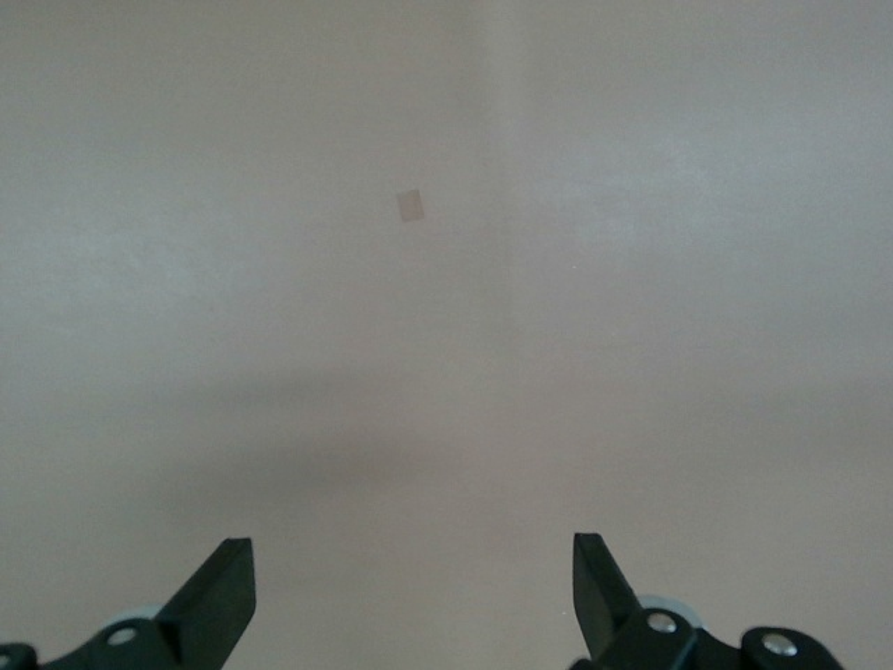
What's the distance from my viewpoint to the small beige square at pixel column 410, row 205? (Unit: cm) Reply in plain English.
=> 54.5 cm from the camera.
